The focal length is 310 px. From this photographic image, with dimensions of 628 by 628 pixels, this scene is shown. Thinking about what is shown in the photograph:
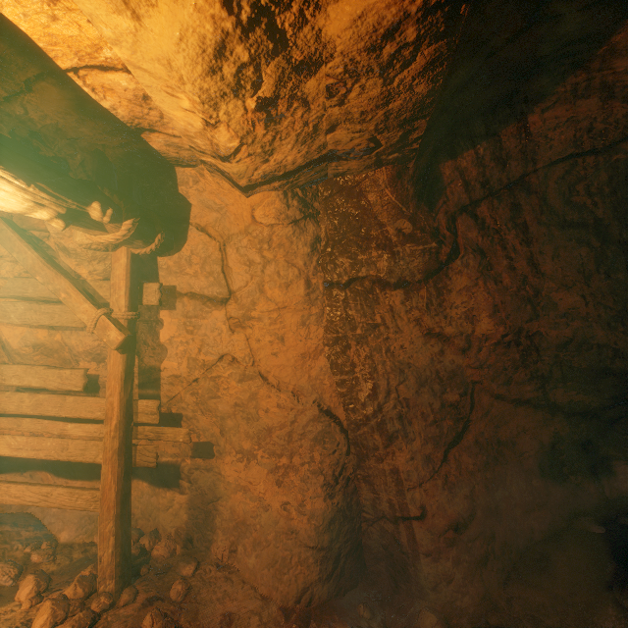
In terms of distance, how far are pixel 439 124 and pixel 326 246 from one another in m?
1.52

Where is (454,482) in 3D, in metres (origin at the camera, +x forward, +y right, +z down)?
(3.35, 1.50, 1.80)

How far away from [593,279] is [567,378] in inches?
43.3

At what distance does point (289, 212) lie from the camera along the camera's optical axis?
10.6 feet

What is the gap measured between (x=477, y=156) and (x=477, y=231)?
0.74m

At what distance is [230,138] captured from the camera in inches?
86.0

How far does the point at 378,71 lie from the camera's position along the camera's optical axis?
179 cm

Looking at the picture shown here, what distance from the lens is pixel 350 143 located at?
2.54 metres

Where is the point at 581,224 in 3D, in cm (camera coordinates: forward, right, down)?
(323, 275, -92)

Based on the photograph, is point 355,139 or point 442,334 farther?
point 442,334

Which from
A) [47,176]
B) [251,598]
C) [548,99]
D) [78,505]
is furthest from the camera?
[78,505]

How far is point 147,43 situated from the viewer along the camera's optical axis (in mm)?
1529

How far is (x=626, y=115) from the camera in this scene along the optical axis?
265cm

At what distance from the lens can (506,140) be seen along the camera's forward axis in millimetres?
3092

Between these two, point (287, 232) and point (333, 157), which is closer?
point (333, 157)

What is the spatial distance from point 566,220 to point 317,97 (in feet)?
9.59

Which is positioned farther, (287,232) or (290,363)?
(290,363)

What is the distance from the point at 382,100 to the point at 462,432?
3.31 m

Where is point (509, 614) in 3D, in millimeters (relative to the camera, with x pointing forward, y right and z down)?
(2824, 1761, 2705)

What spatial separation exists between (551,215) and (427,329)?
68.8 inches

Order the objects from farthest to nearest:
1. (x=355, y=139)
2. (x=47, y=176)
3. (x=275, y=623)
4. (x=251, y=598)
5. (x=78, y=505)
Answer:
(x=78, y=505)
(x=251, y=598)
(x=275, y=623)
(x=355, y=139)
(x=47, y=176)

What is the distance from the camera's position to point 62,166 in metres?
2.79

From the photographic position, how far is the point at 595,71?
2484mm
